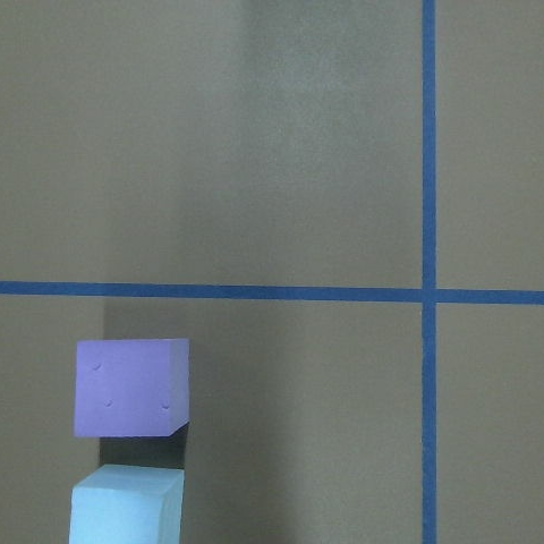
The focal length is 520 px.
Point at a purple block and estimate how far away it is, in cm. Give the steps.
Position in the image: (133, 382)
Edge pixels: (76, 388), (187, 388)
Apparent span = 187 - 76 = 111 px
True span ≈ 7.5 cm
Distance from the camera = focal length × true span / apparent span = 520 × 7.5 / 111 = 35.1 cm
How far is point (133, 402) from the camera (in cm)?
33.1
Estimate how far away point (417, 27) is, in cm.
41.5
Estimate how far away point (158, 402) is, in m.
0.331
